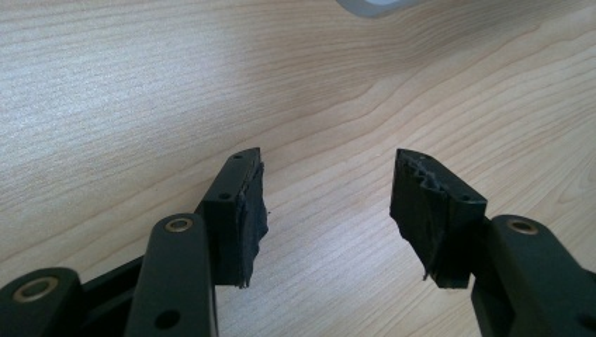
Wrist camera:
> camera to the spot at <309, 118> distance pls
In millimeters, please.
140 millimeters
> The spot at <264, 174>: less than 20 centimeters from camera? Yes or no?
yes
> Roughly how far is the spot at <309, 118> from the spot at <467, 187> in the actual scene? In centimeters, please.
7.8 centimeters
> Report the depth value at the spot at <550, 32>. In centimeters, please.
21.9 centimeters
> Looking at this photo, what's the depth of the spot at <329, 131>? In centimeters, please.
14.5 centimeters
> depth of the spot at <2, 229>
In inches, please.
3.8 inches
